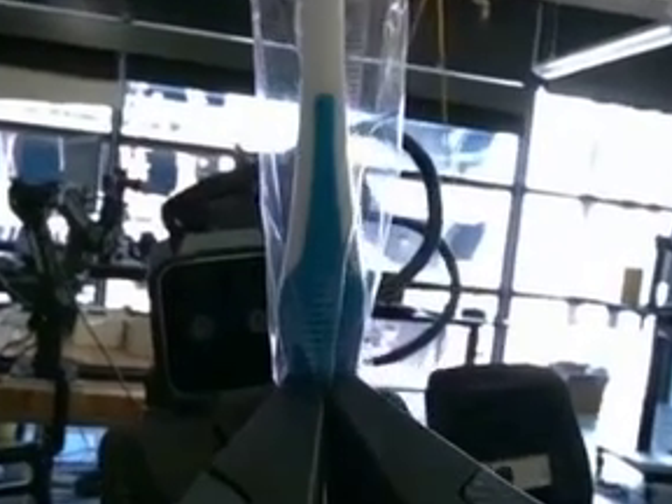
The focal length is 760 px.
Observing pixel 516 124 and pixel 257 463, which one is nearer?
pixel 257 463

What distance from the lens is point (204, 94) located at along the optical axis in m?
4.268

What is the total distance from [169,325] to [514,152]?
480.1 cm

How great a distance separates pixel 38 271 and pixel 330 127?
5.450 ft

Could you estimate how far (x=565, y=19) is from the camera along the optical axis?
193.57 inches

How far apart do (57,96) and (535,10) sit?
292.5 cm

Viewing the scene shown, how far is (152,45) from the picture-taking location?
417.3cm

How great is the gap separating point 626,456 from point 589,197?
5.229 ft

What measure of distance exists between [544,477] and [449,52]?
187.36 inches

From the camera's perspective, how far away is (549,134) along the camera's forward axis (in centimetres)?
487.5

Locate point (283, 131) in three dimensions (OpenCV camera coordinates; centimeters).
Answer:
(-0.8, -1.7, 10.7)

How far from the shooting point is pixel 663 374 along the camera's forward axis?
415.8cm

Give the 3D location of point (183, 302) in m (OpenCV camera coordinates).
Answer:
(-0.045, 0.015, 0.219)

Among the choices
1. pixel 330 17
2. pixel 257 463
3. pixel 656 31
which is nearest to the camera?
pixel 257 463

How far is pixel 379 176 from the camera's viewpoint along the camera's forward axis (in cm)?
11.2

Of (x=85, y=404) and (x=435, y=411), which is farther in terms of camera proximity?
(x=85, y=404)

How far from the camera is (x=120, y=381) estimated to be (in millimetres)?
1536

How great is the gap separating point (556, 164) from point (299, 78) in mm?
4981

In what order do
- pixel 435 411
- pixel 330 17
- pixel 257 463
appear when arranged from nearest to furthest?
pixel 257 463 → pixel 330 17 → pixel 435 411

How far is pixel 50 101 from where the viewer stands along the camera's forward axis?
4063 mm

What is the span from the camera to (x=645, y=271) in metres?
4.196

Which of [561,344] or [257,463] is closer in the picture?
[257,463]

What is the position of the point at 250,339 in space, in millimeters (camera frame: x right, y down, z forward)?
(-26, 26, 227)
